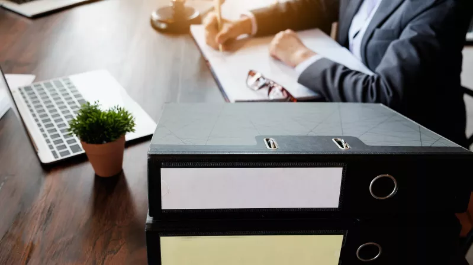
the white document page near (267, 65)/the terracotta pot farther from lens: the white document page
depth to the eyeglasses: 1.43 meters
the shirt cuff near (307, 63) z distance from camera: 1.51 meters
distance camera to the laptop keyboard near (55, 113): 1.42 meters
viewer distance to the surface at (203, 200): 1.02 meters
distance from camera to the surface at (72, 20): 1.96 meters
estimated 3D distance, the eyeglasses near (271, 86) to the laptop keyboard near (55, 113): 0.50 meters
camera-to-surface at (258, 33) distance: 1.79 meters
